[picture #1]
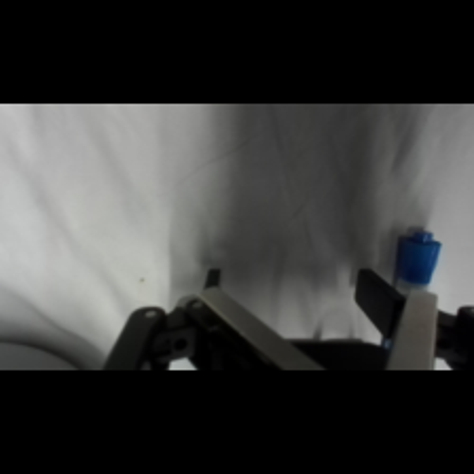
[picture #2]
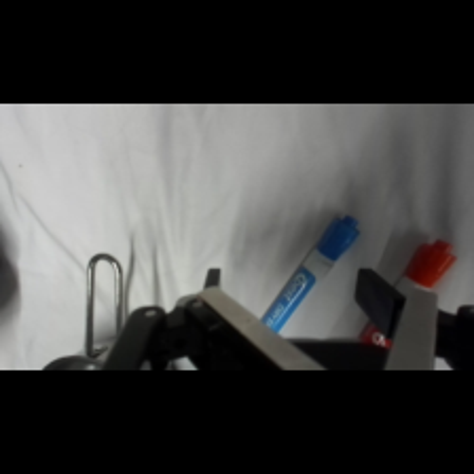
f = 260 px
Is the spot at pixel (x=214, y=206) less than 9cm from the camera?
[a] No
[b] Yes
[a] No

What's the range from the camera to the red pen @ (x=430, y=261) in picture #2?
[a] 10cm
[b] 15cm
[b] 15cm

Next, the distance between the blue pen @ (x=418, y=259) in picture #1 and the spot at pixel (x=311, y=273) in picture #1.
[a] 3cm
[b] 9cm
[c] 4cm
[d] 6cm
[d] 6cm

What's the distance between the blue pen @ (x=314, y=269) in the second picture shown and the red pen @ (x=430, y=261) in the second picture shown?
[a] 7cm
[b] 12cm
[a] 7cm

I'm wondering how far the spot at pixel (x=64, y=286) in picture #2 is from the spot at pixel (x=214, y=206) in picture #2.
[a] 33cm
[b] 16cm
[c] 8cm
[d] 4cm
[b] 16cm

